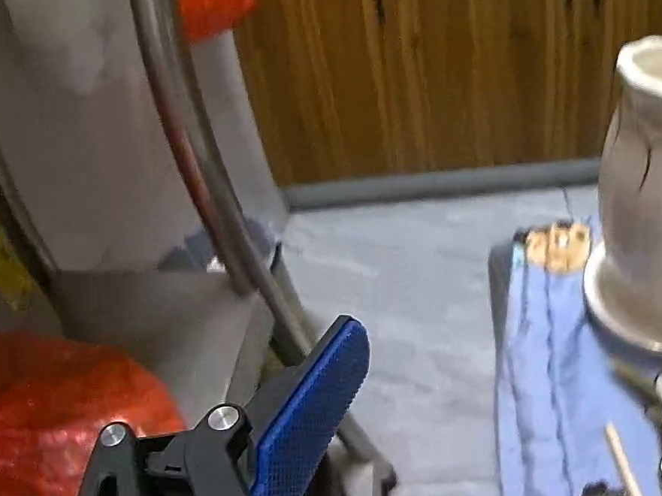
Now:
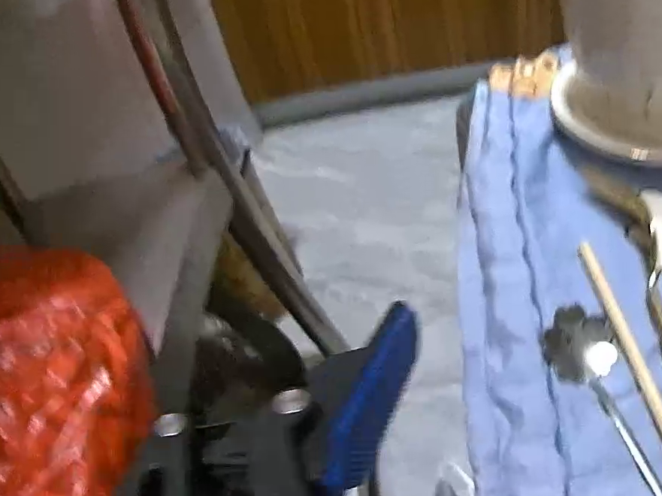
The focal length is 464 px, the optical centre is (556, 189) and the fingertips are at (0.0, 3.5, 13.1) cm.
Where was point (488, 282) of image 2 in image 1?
[527, 455]
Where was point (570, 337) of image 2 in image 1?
out of view
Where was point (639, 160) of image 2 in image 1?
[660, 351]
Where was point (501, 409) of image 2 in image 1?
out of view
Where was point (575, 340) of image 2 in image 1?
out of view
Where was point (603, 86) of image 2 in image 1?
[632, 284]
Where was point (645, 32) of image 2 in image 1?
out of view
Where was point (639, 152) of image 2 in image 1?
[661, 344]
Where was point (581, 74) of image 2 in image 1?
[612, 264]
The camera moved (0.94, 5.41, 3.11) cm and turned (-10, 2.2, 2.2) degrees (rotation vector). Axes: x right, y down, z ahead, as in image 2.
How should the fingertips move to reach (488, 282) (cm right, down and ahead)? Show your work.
In image 1: (527, 455)
Lens distortion: too large to triangulate
Estimated depth ≈ 17.9 cm
Right of the camera = (x - centre x) * depth / focal length = (488 - 556) * 17.9 / 464 = -2.6 cm
Down from the camera = (y - centre y) * depth / focal length = (282 - 189) * 17.9 / 464 = 3.6 cm
Offset = (right, down, depth) - fingertips = (-2.6, 3.6, 17.9) - (0.0, 3.5, 13.1) = (-2.6, 0.1, 4.8) cm
Would closing now pinch that exact spot? no
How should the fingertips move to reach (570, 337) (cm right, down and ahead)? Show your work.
In image 1: out of view, so can't triangulate
Estimated depth ≈ 15.9 cm
Right of the camera = (x - centre x) * depth / focal length = (570 - 556) * 15.9 / 464 = 0.5 cm
Down from the camera = (y - centre y) * depth / focal length = (337 - 189) * 15.9 / 464 = 5.1 cm
Offset = (right, down, depth) - fingertips = (0.5, 5.1, 15.9) - (0.0, 3.5, 13.1) = (0.5, 1.6, 2.8) cm
Would closing now pinch that exact spot? no
